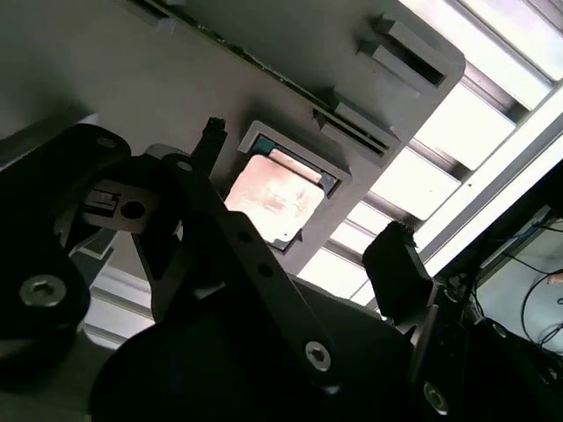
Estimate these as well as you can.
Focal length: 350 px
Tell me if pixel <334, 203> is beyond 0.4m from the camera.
No.
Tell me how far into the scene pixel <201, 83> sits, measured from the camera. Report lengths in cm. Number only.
16.5
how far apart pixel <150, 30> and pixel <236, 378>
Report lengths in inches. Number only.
5.9
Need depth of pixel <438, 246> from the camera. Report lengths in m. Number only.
0.223
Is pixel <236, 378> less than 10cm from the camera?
Yes.
